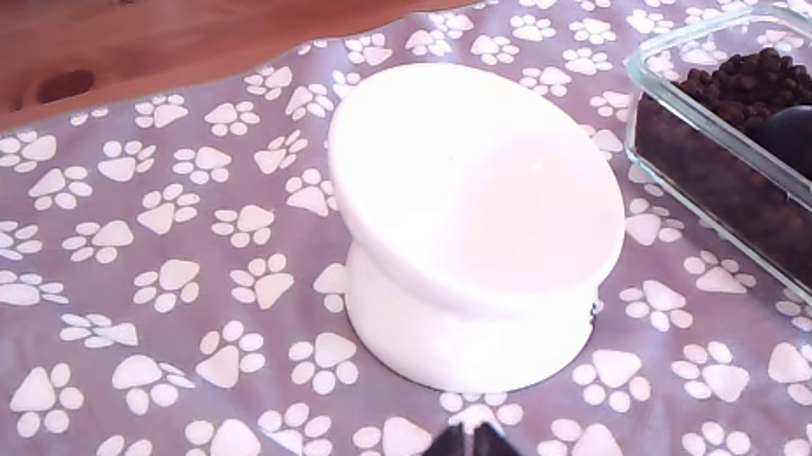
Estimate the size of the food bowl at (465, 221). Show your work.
True span: about 14.8 cm
Edges: (461, 67), (501, 391)
Span in the image = sqrt((501 - 461)^2 + (391 - 67)^2) = 326 px
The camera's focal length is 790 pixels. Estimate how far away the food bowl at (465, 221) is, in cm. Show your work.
Depth = focal length * true span / span in the image = 790 * 14.8 / 326 = 35.9 cm
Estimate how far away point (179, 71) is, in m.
0.503
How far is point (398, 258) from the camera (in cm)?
29.0
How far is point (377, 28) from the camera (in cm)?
54.2
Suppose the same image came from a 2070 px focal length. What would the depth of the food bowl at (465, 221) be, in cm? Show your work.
Depth = focal length * true span / span in the image = 2070 * 14.8 / 326 = 94.0 cm
